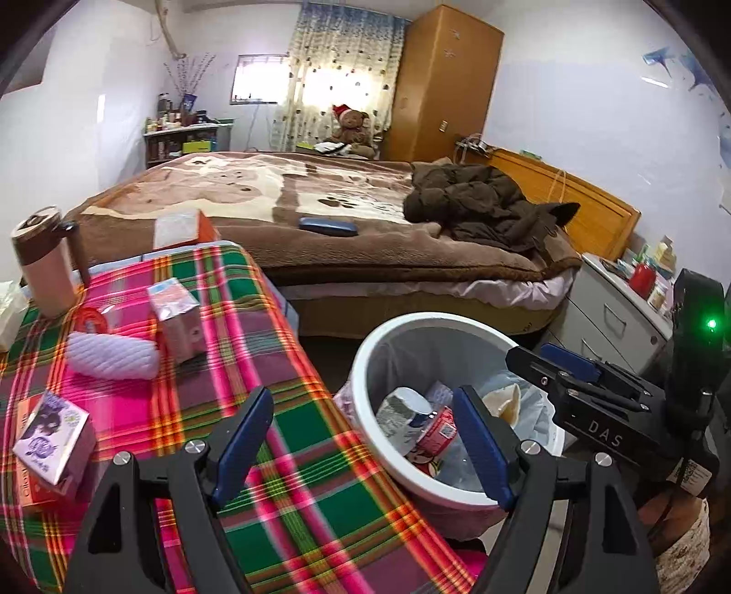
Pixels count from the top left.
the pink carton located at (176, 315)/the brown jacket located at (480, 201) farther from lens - The brown jacket
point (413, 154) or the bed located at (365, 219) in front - The bed located at (365, 219)
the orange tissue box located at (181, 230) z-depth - 37.5 cm
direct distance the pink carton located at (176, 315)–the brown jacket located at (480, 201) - 87.2 cm
